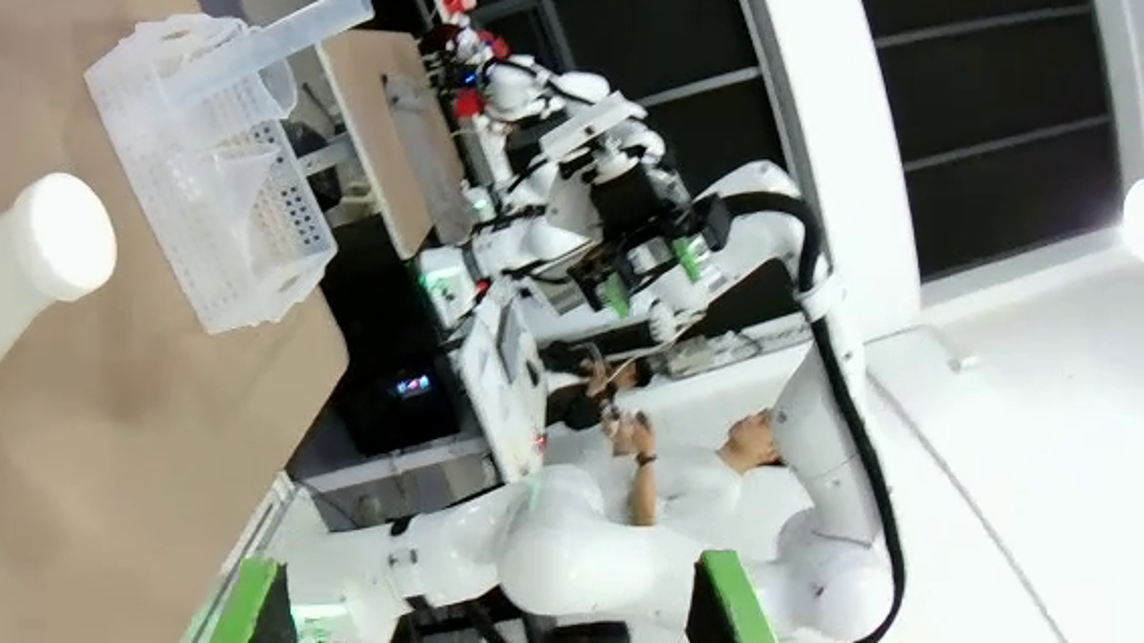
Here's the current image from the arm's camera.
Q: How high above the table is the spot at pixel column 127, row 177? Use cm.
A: 0.0 cm.
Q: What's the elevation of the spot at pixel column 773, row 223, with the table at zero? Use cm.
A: 51.5 cm.
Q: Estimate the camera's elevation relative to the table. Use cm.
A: 36.7 cm.
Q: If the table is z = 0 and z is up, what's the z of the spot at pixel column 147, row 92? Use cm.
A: 5.9 cm.
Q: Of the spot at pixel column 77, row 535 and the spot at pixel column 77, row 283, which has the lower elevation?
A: The spot at pixel column 77, row 535.
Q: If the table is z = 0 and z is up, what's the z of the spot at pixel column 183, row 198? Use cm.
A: 4.4 cm.
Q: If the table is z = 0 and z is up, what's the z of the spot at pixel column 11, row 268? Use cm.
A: 14.7 cm.
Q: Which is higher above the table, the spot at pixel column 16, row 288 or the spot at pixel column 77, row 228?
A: The spot at pixel column 77, row 228.
